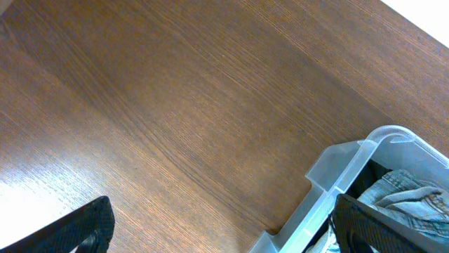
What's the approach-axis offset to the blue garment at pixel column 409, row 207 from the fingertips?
Around 16.4 centimeters.

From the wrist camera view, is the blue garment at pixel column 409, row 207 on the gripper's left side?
No.

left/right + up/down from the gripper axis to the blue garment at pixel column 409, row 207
25.8 centimeters right and 16.8 centimeters down.

